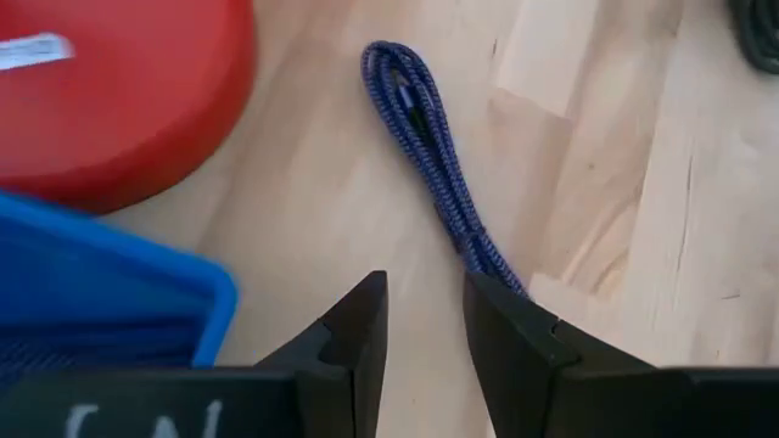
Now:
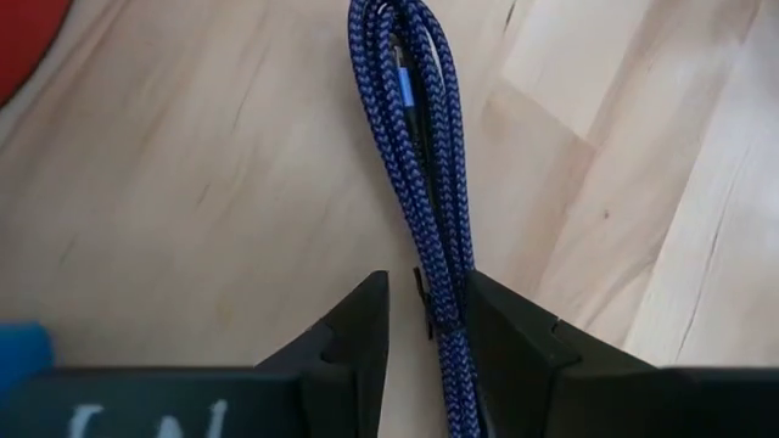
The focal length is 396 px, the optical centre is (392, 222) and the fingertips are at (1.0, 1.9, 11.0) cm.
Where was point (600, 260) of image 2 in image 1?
[593, 199]
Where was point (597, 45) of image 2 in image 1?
[560, 56]
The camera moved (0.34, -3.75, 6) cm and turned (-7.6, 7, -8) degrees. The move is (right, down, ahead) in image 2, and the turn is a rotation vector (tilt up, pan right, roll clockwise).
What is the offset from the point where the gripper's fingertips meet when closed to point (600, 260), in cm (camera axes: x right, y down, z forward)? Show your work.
Match in image 1: (593, 199)
Lens distortion: small
With the camera's turn undone = (593, 199) rotated by (7.6, -7, 8) degrees = (542, 172)
Disparity in y = 172 - 260 = -88 px
Pixels from centre = 172 - 222 = -50 px
Depth = (focal length · move down - pixels from centre · move ahead) / disparity = (396 · (-3.75) - (-50) · 6) / (-88) = (-1485 - (-300)) / (-88) = -1185 / (-88) = 13.5 cm
Right of the camera = (x - centre x) · depth / focal length = (600 - 392) · 13.5 / 396 = 7.1 cm
Down from the camera = (y - centre y) · depth / focal length = (260 - 222) · 13.5 / 396 = 1.3 cm
Offset = (right, down, depth) - fingertips = (7.1, 1.3, 13.5) - (1.0, 1.9, 11.0) = (6.1, -0.6, 2.5) cm
Between the fingers? no
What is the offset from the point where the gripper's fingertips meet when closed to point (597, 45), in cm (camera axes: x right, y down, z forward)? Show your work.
Match in image 1: (560, 56)
Lens distortion: small
With the camera's turn undone = (560, 56) rotated by (7.6, -7, 8) degrees = (539, 23)
Disparity in x = 539 - 597 = -58 px
Pixels from centre = 539 - 392 = 147 px
Depth = (focal length · move right - pixels from centre · move ahead) / disparity = (396 · 0.34 - 147 · 6) / (-58) = (134.64 - 882) / (-58) = -747.36 / (-58) = 12.9 cm
Right of the camera = (x - centre x) · depth / focal length = (597 - 392) · 12.9 / 396 = 6.7 cm
Down from the camera = (y - centre y) · depth / focal length = (45 - 222) · 12.9 / 396 = -5.8 cm
Offset = (right, down, depth) - fingertips = (6.7, -5.8, 12.9) - (1.0, 1.9, 11.0) = (5.7, -7.7, 1.9) cm
Between the fingers? no
